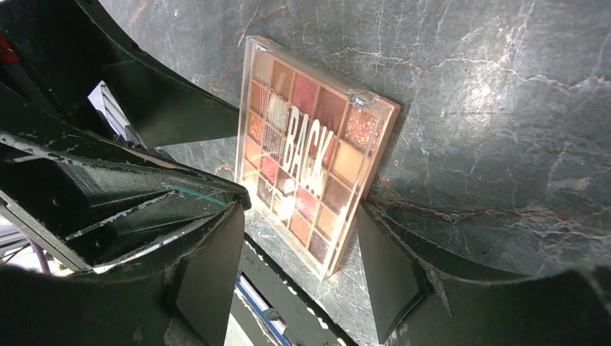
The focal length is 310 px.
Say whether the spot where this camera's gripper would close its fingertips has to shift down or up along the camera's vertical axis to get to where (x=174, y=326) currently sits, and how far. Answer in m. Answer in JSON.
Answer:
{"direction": "down", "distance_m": 0.018}

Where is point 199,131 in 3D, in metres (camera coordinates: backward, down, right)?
(-0.210, -0.029, -0.070)

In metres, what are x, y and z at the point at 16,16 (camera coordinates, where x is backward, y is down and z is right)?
(-0.135, -0.068, -0.124)

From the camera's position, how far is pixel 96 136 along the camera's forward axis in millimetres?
125

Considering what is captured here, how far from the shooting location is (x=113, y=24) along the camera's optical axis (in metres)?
0.174

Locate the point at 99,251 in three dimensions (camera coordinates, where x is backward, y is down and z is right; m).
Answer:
(-0.146, 0.036, -0.097)

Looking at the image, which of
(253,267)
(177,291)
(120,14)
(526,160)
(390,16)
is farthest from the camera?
(120,14)

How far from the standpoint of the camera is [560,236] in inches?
3.66

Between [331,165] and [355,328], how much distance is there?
0.099m

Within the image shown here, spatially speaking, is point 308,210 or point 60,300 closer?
point 60,300

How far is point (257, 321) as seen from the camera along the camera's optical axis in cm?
28.3

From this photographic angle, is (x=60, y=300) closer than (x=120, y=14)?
Yes

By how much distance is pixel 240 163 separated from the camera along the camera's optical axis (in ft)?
0.754

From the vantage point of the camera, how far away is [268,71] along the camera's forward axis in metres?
0.178

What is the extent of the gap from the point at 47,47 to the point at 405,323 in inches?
7.53

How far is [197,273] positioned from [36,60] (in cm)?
13.4

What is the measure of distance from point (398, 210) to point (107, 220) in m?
0.128

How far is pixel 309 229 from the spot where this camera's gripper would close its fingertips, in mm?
37

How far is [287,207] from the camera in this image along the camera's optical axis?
19.5 centimetres

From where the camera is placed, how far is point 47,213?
124 mm

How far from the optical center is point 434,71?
11.0cm

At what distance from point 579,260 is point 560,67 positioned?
0.184 feet

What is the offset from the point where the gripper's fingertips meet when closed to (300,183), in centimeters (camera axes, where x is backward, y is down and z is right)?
(-2.9, -1.1, -0.1)

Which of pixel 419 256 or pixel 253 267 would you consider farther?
pixel 253 267

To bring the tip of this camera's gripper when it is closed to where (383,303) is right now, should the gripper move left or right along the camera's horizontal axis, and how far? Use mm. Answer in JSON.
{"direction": "right", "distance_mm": 29}

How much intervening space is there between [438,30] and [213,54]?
177 millimetres

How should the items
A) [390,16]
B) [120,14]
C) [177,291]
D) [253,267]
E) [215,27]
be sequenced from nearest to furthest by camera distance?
[177,291] → [390,16] → [215,27] → [253,267] → [120,14]
